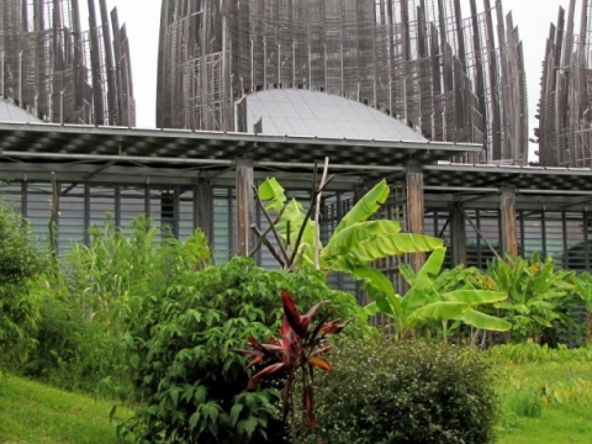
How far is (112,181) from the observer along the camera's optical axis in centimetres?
2085

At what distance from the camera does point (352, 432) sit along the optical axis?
265 inches

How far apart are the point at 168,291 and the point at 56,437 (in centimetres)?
152

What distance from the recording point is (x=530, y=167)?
21424 mm

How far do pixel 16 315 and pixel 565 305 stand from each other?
39.7ft

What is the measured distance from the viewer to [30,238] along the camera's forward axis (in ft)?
33.5

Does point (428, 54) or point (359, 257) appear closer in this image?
point (359, 257)

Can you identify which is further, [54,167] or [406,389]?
[54,167]

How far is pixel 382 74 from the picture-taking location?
23129 millimetres

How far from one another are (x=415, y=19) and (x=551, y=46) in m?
5.67

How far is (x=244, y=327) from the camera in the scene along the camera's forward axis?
7.65 meters

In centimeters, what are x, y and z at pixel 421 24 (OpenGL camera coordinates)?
(282, 446, -2334)

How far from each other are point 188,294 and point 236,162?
11127mm

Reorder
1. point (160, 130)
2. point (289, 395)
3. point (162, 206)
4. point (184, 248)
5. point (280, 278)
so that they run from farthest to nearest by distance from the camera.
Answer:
point (162, 206) > point (160, 130) > point (184, 248) > point (280, 278) > point (289, 395)

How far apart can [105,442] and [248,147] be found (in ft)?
34.2

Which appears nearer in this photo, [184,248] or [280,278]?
[280,278]

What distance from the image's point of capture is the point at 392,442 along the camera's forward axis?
6657 mm

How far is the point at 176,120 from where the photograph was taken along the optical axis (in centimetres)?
2209

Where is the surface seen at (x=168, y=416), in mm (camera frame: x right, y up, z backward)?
(-959, -1458, -7907)

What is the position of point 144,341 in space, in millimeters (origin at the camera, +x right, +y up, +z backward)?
(-1215, -956, -8447)

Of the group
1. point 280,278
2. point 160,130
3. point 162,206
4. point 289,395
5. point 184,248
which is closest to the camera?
point 289,395

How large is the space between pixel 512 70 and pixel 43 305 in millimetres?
14550

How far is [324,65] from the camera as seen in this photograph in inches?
898
